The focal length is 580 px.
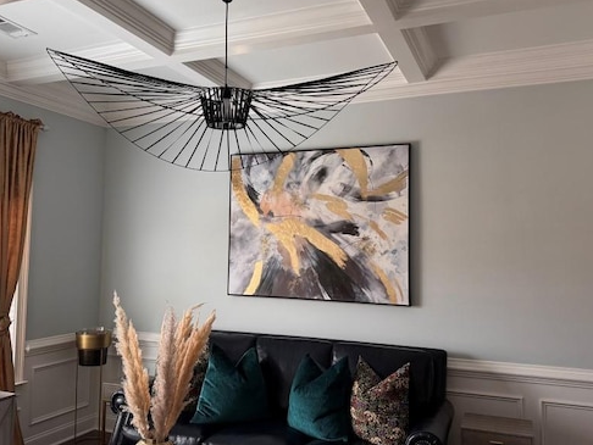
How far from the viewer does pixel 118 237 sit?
491cm

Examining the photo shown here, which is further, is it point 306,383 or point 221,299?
point 221,299

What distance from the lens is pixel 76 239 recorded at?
464 cm

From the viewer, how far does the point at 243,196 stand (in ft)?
14.6

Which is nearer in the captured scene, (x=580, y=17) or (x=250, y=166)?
(x=580, y=17)

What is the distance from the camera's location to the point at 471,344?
3.86m

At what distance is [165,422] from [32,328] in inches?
95.7

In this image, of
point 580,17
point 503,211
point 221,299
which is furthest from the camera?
point 221,299

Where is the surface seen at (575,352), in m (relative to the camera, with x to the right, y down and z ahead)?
(1.69, 0.79, 3.65)

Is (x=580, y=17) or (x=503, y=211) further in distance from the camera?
(x=503, y=211)

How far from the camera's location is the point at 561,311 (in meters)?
3.69

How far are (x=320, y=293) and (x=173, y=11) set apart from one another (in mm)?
2165

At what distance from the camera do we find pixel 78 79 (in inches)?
159

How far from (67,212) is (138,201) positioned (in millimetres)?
590

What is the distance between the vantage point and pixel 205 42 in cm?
323

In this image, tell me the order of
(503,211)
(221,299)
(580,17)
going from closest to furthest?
(580,17)
(503,211)
(221,299)

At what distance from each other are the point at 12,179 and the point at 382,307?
270 cm

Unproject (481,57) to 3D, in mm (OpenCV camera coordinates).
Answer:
(1184, -1059, 3779)

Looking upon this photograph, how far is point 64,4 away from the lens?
2624 millimetres

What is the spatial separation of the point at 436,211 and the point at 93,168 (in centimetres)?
283

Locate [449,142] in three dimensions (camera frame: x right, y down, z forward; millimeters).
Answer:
(1029, -544, 3964)

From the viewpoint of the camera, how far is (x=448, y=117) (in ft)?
13.0

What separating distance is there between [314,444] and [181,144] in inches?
102
